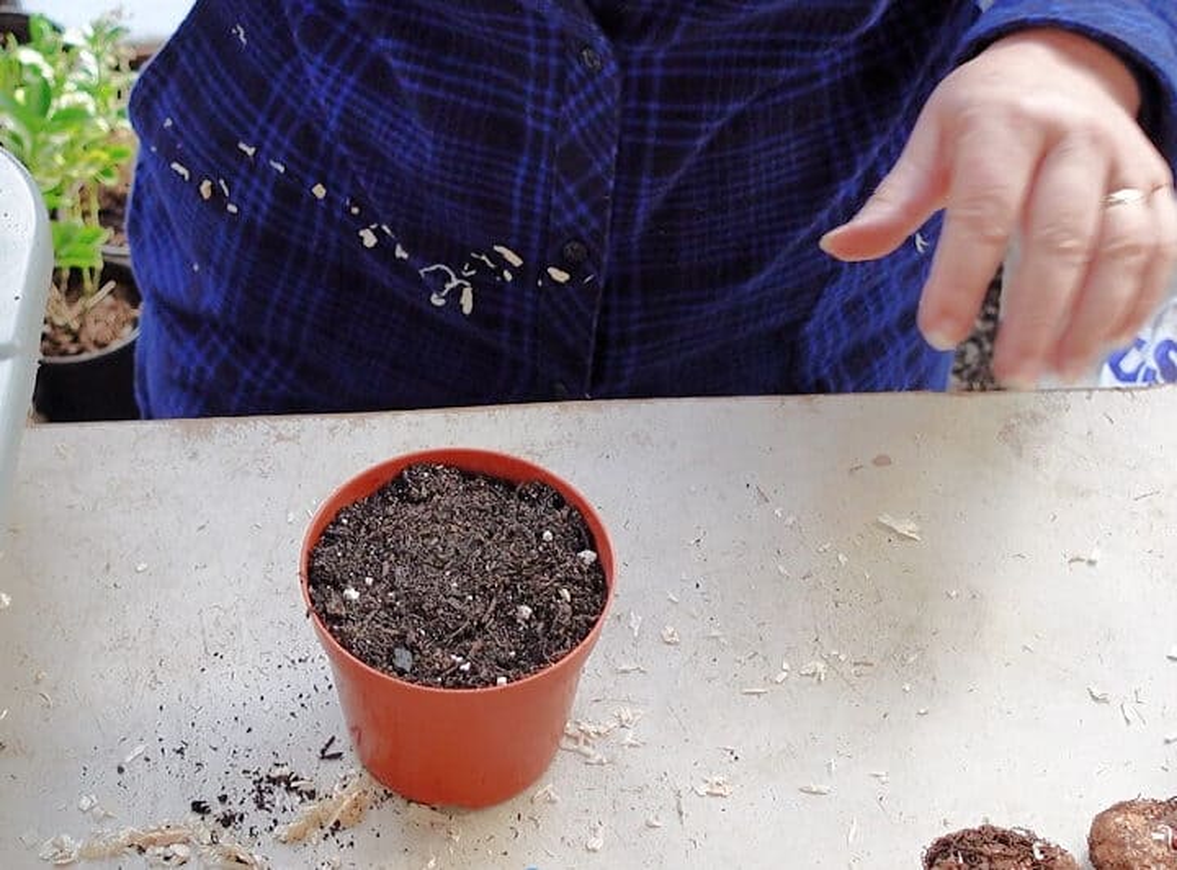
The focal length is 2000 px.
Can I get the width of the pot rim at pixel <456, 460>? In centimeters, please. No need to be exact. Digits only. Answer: 13
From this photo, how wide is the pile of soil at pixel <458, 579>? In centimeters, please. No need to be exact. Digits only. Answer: 12
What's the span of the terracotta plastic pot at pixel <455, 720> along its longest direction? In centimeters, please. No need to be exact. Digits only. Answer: 14
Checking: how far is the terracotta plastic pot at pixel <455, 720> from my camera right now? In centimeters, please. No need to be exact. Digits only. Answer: 76
